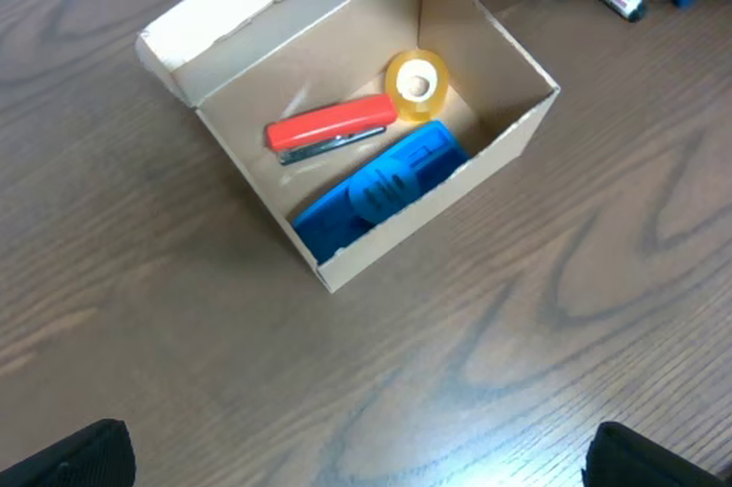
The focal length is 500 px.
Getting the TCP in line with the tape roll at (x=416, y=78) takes 2 in to the right and 2 in up.
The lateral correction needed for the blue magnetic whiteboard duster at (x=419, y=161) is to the right.
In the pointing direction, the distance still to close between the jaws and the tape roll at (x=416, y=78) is 14 in.
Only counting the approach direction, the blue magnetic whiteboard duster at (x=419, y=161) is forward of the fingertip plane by 12 in.
